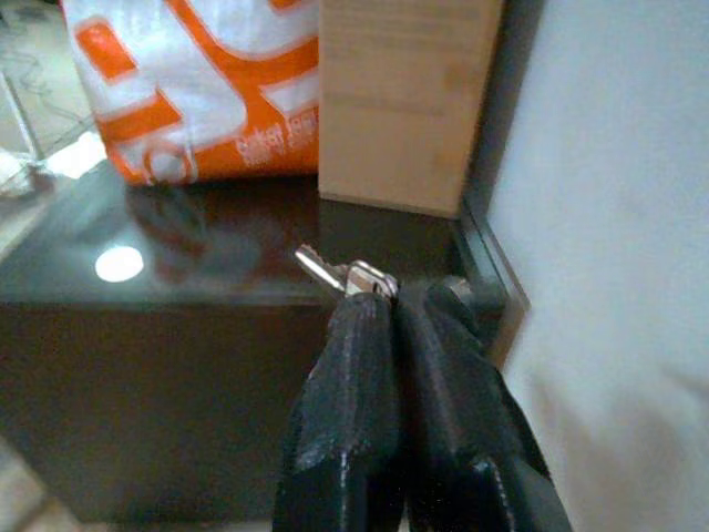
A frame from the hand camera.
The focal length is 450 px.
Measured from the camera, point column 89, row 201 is 57 centimeters away.
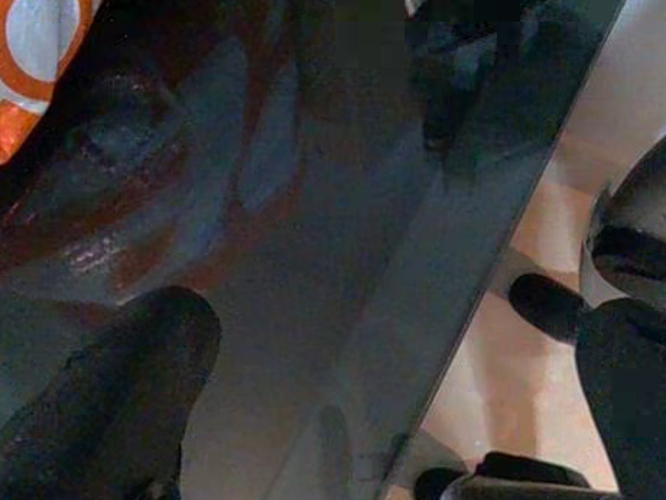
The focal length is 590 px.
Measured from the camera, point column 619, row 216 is 47 centimeters away.
